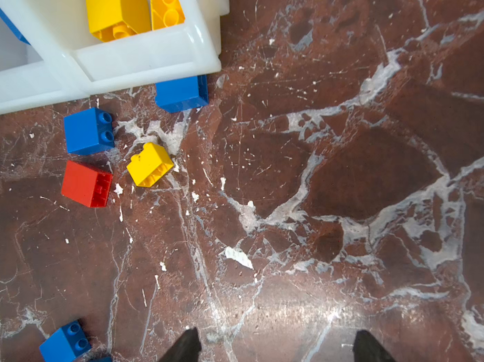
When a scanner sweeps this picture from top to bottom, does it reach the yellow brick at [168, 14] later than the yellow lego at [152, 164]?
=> no
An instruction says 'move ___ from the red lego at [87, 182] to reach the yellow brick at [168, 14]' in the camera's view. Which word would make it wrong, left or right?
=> left
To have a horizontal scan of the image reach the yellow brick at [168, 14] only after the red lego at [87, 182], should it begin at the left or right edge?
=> left
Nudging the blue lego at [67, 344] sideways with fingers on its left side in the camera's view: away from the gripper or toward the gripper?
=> toward the gripper
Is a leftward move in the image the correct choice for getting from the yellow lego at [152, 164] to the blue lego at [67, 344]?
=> yes
